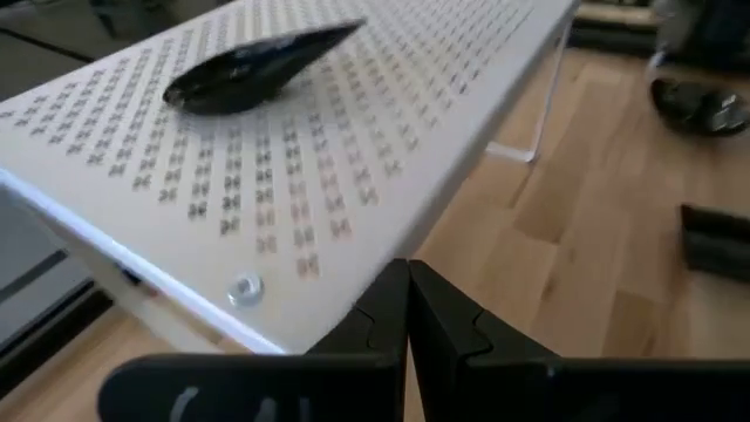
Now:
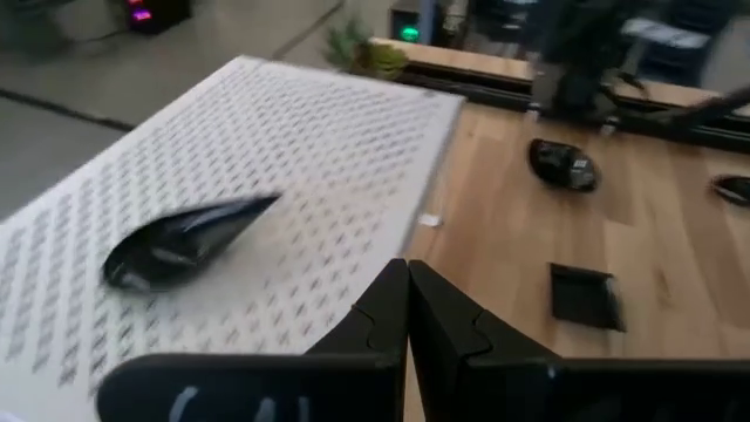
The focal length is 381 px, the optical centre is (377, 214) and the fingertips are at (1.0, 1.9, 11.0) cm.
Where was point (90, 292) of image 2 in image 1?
[154, 112]
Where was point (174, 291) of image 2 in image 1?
[230, 116]
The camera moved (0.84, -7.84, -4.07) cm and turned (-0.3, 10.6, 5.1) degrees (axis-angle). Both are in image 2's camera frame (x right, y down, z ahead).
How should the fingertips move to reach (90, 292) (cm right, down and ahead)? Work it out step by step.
In image 1: (154, 112)
Lens distortion: small
Without the rotation = (154, 112) rotated by (0.3, -10.6, -5.1) degrees = (36, 122)
Shift in y = 122 - 292 = -170 px
Pixels from centre = 122 - 214 = -92 px
Depth = (focal length × move down - pixels from centre × move ahead) / shift = (381 × (-7.84) - (-92) × (-4.07)) / (-170) = (-2987.04 - 374.44) / (-170) = -3361.48 / (-170) = 19.8 cm
Right of the camera ≈ -15.1 cm
Down from the camera ≈ 4.1 cm
Offset = (right, down, depth) - fingertips = (-15.1, 4.1, 19.8) - (1.0, 1.9, 11.0) = (-16.1, 2.2, 8.8) cm
Between the fingers? no
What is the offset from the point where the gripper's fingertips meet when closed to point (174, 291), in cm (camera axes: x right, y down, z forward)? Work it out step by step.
In image 1: (230, 116)
Lens distortion: small
Without the rotation = (230, 116) rotated by (0.3, -10.6, -5.1) degrees = (132, 122)
Shift in y = 122 - 291 = -169 px
Pixels from centre = 122 - 214 = -92 px
Depth = (focal length × move down - pixels from centre × move ahead) / shift = (381 × (-7.84) - (-92) × (-4.07)) / (-169) = (-2987.04 - 374.44) / (-169) = -3361.48 / (-169) = 19.9 cm
Right of the camera = (x - centre x) × depth / focal length = (174 - 377) × 19.9 / 381 = -10.6 cm
Down from the camera = (y - centre y) × depth / focal length = (291 - 214) × 19.9 / 381 = 4.0 cm
Offset = (right, down, depth) - fingertips = (-10.6, 4.0, 19.9) - (1.0, 1.9, 11.0) = (-11.6, 2.1, 8.9) cm
Between the fingers? no
